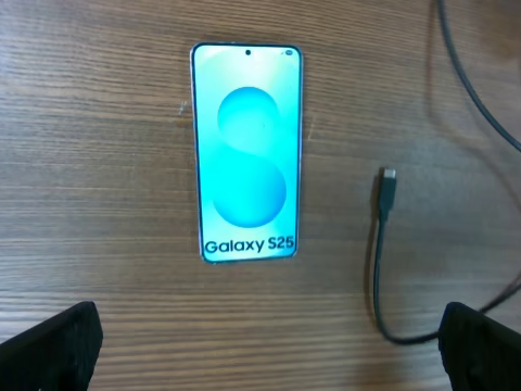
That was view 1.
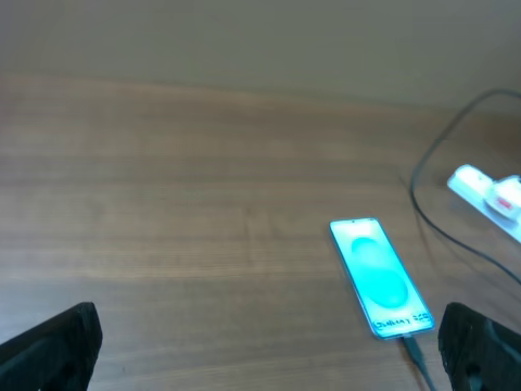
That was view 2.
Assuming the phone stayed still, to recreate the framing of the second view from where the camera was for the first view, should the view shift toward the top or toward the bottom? Toward the top
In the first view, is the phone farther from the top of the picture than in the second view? No
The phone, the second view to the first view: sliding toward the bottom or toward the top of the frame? Toward the top
